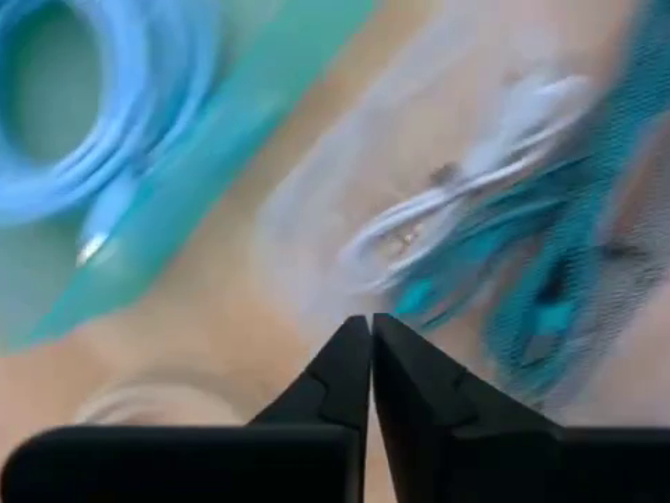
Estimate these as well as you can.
pixel x=614, y=69 camera distance	194 millimeters
farther target (pixel x=193, y=324, pixel x=592, y=242)	pixel x=193, y=324
pixel x=514, y=144 z distance from camera	197 millimeters
pixel x=35, y=213 camera distance	200 millimeters
pixel x=496, y=178–pixel x=325, y=27 distance	108 millimeters
pixel x=35, y=213 / pixel x=514, y=144 distance	215 millimeters
d(pixel x=193, y=324, pixel x=592, y=242)	187 millimeters
pixel x=496, y=178 observed depth	197 millimeters
